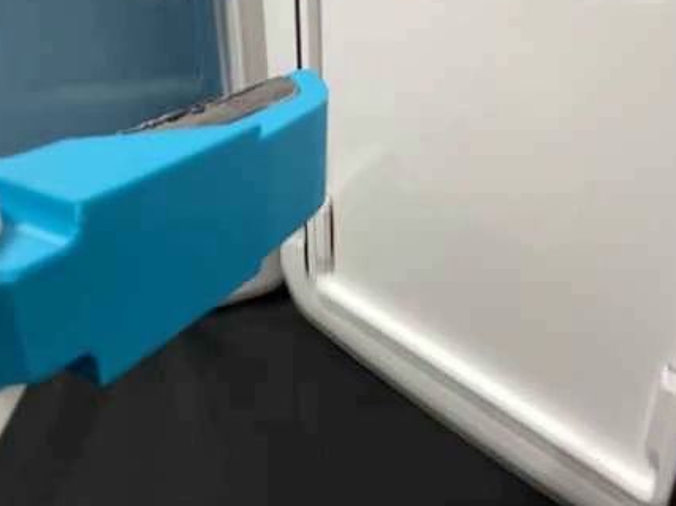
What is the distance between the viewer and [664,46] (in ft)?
0.674

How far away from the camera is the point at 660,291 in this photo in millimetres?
232

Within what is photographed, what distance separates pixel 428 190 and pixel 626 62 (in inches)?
4.06

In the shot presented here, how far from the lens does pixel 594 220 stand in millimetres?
242

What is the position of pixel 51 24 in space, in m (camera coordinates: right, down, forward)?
(-0.215, -0.172, 0.508)

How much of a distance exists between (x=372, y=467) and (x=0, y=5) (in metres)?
0.419

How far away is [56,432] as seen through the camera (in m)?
0.344

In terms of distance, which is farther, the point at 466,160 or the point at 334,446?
the point at 334,446

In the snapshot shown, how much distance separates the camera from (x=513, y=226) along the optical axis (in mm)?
271

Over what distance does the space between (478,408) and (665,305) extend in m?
0.109

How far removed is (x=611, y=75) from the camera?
22.0 cm

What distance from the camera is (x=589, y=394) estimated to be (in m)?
0.270

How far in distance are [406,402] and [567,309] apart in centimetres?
11.9

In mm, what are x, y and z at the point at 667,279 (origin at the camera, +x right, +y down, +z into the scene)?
(106, 8, 229)

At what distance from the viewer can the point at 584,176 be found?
239 mm

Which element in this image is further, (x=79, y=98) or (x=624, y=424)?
(x=79, y=98)

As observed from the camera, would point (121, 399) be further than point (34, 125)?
No

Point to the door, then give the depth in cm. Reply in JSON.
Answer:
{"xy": [524, 168], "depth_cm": 25.7}
